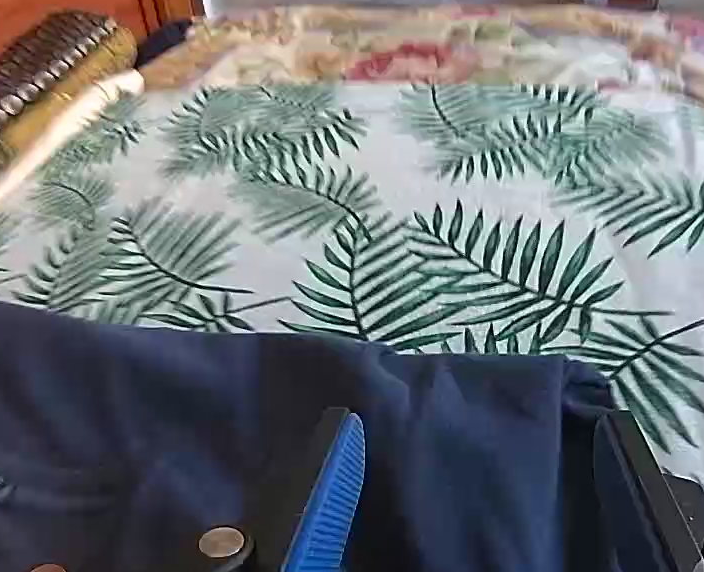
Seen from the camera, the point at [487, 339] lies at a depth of 289 millimetres.
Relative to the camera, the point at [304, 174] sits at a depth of 431 millimetres.
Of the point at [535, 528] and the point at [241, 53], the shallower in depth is the point at [535, 528].
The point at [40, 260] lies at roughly 417 millimetres from the camera.
